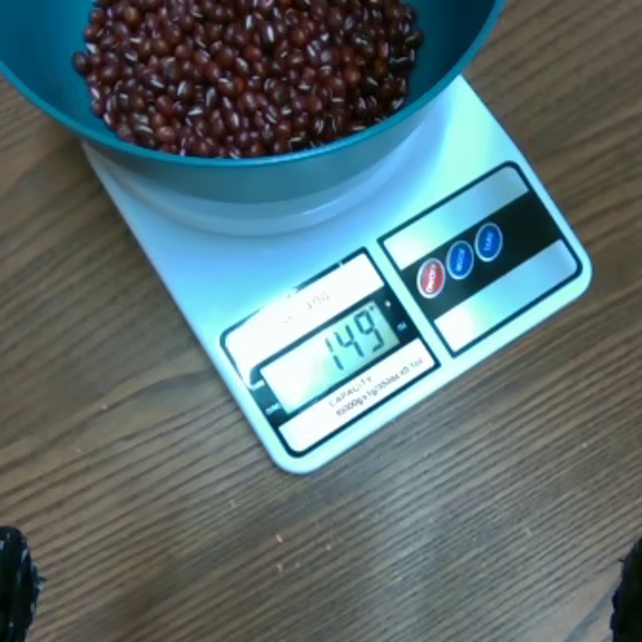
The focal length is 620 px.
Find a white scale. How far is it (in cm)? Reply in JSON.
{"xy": [356, 287], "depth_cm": 24.4}
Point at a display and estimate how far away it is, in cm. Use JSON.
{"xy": [356, 341], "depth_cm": 24.2}
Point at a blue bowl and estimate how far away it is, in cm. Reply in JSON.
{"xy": [27, 29], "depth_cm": 20.1}
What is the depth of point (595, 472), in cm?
25.1
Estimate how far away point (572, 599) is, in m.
0.240
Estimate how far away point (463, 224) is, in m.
0.250
